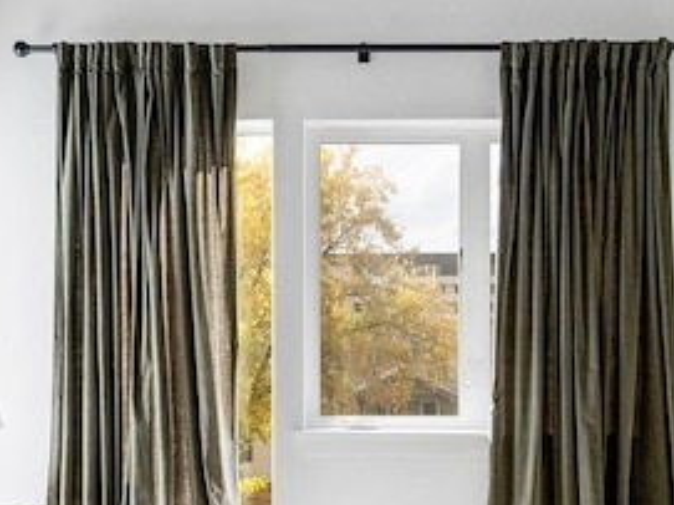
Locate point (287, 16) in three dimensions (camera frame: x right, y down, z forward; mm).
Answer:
(-191, -927, 3943)

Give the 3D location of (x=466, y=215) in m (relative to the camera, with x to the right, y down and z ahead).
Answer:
(0.53, -0.15, 3.92)

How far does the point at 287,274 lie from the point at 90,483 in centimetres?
111

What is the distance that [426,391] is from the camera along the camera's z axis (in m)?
3.89

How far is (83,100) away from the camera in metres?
3.85

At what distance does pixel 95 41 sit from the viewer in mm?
3990

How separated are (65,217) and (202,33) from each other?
2.99 feet

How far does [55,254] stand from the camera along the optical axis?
382 cm

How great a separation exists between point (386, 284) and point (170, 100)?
1.11 meters

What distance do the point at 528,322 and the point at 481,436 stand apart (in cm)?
50

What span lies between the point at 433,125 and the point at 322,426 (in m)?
1.30

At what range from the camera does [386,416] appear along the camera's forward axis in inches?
153

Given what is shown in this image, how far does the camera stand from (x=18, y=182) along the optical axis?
3.99 metres

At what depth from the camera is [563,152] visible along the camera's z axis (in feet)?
12.0

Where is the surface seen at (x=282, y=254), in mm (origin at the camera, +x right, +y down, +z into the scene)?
(-215, 16, 3884)

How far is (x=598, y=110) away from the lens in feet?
12.1

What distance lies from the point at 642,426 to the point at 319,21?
2.03m

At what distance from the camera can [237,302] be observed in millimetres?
3779
